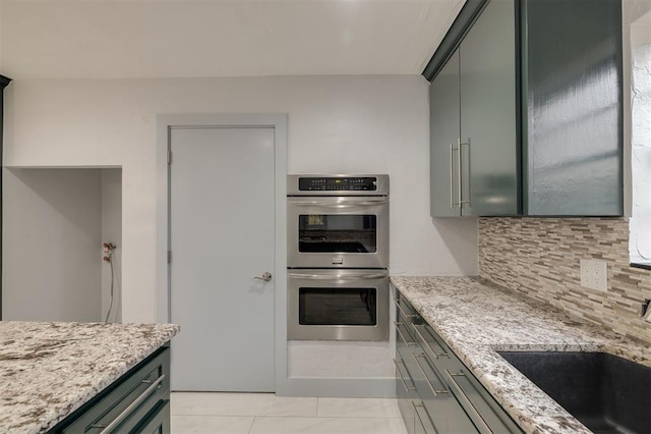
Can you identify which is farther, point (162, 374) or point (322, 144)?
point (322, 144)

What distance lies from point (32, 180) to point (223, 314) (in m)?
1.96

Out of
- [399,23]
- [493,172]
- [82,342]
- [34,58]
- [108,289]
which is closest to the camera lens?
[82,342]

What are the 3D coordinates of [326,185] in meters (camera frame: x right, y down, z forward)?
(0.00, -0.23, 2.44)

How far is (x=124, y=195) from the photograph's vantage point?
256 cm

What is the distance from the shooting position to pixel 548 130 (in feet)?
3.93

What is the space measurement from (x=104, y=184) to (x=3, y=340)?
265 cm

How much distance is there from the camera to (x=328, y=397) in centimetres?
246

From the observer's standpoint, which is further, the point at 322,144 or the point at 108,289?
the point at 108,289

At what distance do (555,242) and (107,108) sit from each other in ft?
10.2

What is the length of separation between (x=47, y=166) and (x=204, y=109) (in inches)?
51.7

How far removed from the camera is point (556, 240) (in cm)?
160

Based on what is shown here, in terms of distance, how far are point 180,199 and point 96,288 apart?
1681 millimetres

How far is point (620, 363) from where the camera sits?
3.49 feet

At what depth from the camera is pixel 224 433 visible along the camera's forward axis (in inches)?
81.5

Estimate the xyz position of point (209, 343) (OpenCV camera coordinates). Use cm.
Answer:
(-89, 97, 255)

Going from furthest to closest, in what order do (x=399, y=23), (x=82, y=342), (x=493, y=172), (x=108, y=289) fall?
(x=108, y=289) > (x=399, y=23) > (x=493, y=172) > (x=82, y=342)

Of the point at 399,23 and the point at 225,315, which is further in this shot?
the point at 225,315

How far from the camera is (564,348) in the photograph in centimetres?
112

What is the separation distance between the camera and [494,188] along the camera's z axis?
142 cm

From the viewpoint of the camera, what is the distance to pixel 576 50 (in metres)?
1.20

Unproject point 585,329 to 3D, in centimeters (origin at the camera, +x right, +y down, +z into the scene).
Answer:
(101, 44, 129)

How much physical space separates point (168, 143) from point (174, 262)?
91 centimetres
